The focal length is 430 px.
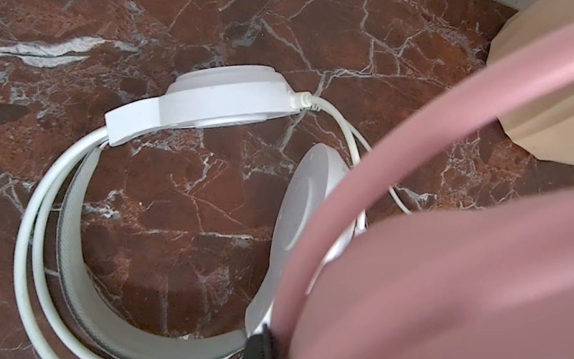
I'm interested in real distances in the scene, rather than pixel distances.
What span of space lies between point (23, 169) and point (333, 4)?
0.290 metres

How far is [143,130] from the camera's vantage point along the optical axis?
0.279 metres

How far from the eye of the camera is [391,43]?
1.354 feet

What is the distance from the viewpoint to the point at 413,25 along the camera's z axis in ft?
1.385

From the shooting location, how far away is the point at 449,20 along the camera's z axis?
43.7 cm

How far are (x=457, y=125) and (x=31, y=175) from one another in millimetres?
319

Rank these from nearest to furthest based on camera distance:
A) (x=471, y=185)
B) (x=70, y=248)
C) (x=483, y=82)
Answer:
(x=483, y=82)
(x=70, y=248)
(x=471, y=185)

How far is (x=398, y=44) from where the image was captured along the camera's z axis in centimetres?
41.5

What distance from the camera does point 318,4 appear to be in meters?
0.388

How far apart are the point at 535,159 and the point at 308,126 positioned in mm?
259

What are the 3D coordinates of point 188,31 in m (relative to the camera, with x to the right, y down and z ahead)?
(-0.082, -0.117, 0.347)

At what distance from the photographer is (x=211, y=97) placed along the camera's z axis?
25.4cm

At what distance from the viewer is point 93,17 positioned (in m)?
0.322

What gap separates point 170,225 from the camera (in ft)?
1.111

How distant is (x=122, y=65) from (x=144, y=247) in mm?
132

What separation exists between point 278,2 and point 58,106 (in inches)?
7.87

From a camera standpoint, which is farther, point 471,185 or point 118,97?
point 471,185

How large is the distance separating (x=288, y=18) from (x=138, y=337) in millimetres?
267

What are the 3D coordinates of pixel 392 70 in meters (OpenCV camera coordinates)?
(0.102, -0.100, 0.412)

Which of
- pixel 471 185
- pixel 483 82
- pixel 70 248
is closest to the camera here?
pixel 483 82

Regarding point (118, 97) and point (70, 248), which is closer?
point (70, 248)

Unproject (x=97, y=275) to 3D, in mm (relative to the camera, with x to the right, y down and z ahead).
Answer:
(-137, 63, 321)

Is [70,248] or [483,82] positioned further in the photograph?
[70,248]
